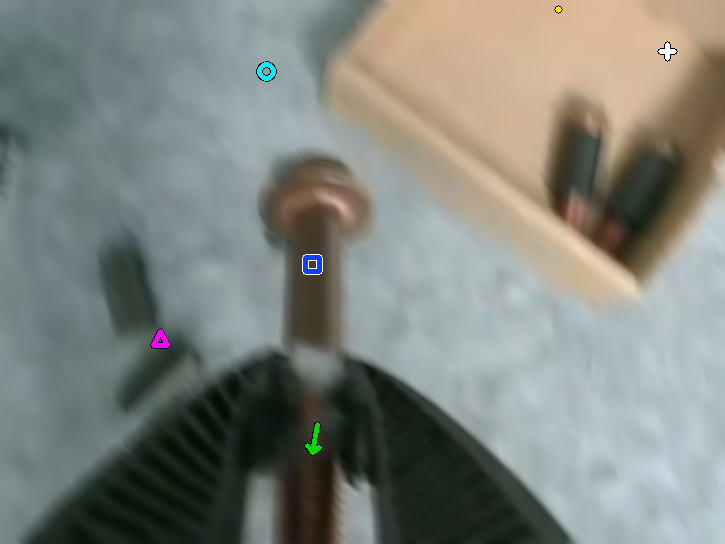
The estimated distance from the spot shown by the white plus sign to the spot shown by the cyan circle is 193 millimeters.
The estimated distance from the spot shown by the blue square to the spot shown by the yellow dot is 270 millimeters.
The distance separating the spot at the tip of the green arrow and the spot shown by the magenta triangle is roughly 222 millimeters.
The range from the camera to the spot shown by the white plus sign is 362 millimeters.
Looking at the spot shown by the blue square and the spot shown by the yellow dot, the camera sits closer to the spot shown by the blue square.
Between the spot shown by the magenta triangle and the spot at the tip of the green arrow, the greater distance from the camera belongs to the spot shown by the magenta triangle.
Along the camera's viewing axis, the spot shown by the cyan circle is 344 millimeters out.
